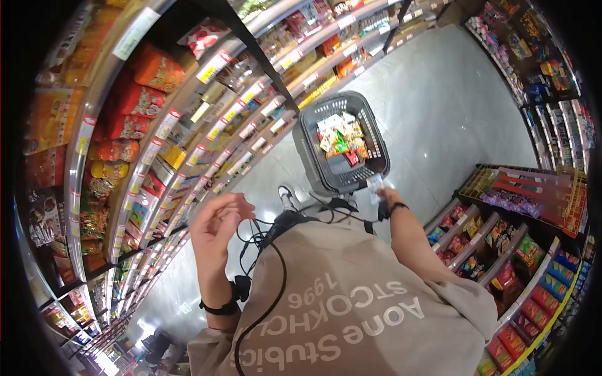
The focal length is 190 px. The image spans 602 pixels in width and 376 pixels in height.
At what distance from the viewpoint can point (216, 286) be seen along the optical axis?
10.13 inches

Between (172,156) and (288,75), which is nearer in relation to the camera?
(172,156)

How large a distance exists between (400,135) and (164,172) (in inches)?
62.69

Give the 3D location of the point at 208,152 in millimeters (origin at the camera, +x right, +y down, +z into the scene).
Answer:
(-469, -181, 803)

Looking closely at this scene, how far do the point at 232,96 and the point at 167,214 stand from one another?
83.0 centimetres

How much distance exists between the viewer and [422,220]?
1400mm

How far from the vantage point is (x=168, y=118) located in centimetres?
38.2

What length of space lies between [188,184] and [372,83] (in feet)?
4.834

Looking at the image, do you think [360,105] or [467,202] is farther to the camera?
[467,202]

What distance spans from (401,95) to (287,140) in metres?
1.021

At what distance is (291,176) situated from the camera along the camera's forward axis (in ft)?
4.805

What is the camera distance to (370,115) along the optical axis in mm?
957

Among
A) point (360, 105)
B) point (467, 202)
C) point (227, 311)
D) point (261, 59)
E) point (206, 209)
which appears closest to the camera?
point (206, 209)

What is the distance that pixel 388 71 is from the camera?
126.4 centimetres

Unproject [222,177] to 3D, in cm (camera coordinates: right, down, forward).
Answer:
(-56.6, -9.5, 118.4)

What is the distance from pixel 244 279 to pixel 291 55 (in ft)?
2.318

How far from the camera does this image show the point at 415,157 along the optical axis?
1408 millimetres

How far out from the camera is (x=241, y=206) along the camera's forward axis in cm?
26.6

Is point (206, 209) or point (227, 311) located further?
point (227, 311)

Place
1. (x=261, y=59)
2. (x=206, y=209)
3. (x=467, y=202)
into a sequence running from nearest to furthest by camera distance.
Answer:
1. (x=206, y=209)
2. (x=261, y=59)
3. (x=467, y=202)

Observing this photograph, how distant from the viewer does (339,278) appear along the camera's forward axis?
27.2 cm

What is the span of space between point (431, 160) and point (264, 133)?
1335 millimetres

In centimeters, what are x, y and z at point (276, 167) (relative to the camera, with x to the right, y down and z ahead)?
(-24.4, -18.5, 144.2)
